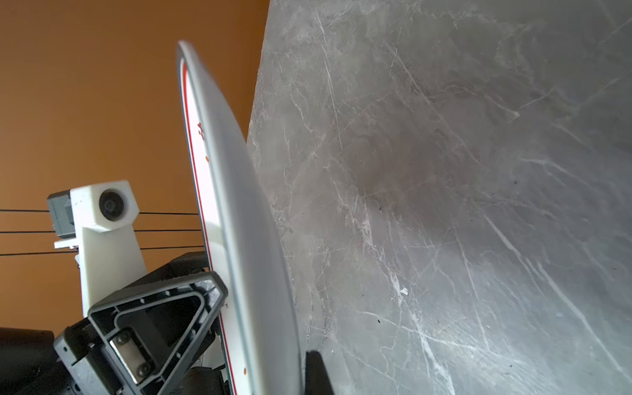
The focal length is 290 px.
[INFO] closer one (pixel [188, 311], pixel [389, 390]): pixel [188, 311]
[INFO] which farther pixel [425, 32] or pixel [61, 102]: pixel [61, 102]
[INFO] camera range to pixel [403, 339]: 25.8 cm
[INFO] pixel [408, 340] depth estimate: 25.4 cm
[INFO] pixel [238, 238] depth (from camera): 6.9 cm
